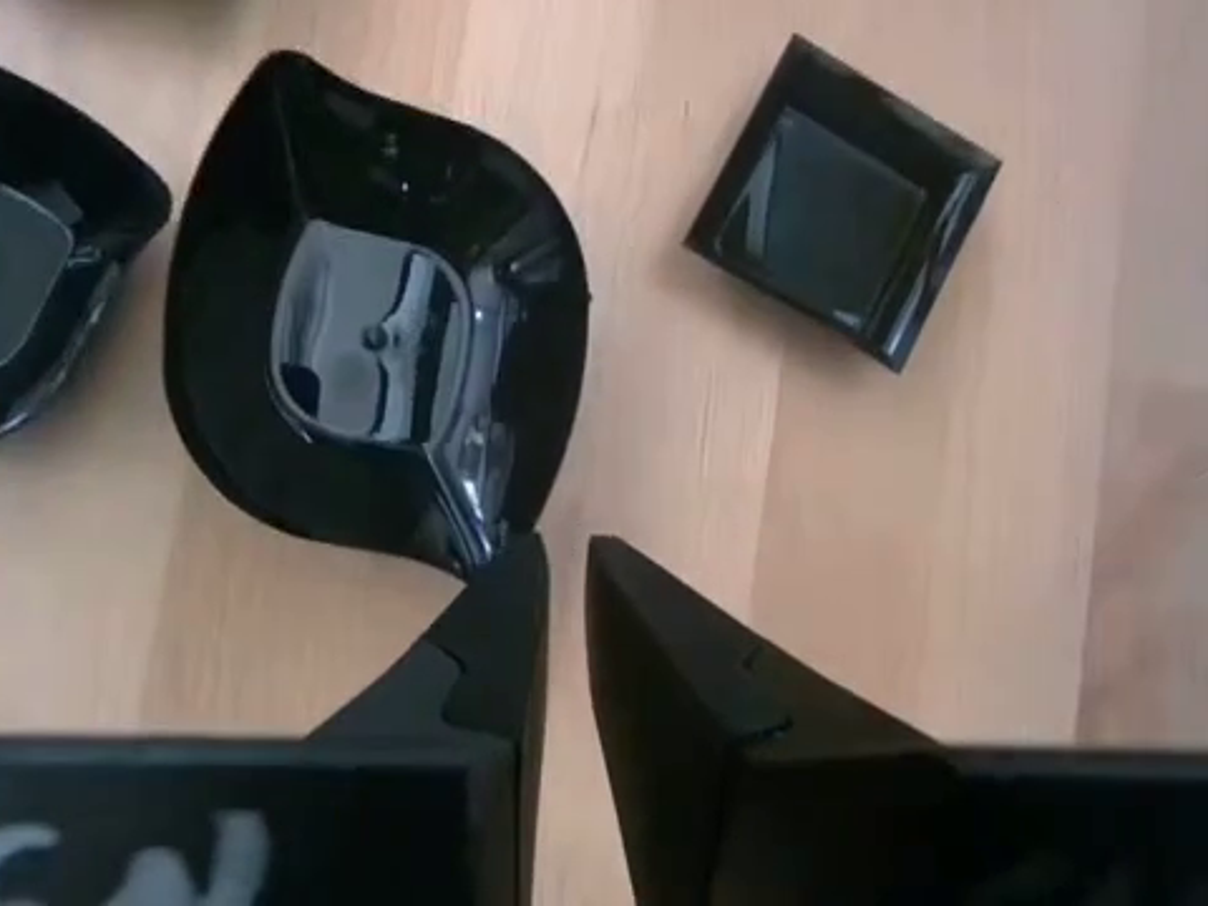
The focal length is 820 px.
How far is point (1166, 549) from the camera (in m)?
0.217
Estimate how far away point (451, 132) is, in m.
0.166
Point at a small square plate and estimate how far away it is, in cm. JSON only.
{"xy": [851, 187], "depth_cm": 20.6}
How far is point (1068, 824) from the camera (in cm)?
3.4
